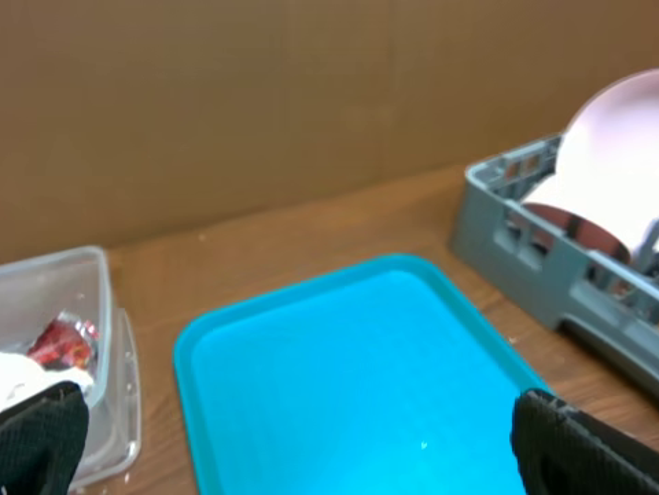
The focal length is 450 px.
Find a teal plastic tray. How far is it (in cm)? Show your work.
Position in the image: (350, 377)
Endpoints: (177, 375), (534, 375)
Size in the image = 534 - 177 = 357 px
True size ≈ 33.3 cm
Distance = focal length · true size / size in the image = 450 · 33.3 / 357 = 42.0 cm
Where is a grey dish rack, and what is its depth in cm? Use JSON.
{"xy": [592, 296], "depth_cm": 41.0}
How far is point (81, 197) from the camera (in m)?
0.546
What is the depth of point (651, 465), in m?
0.062
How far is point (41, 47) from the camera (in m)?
0.437
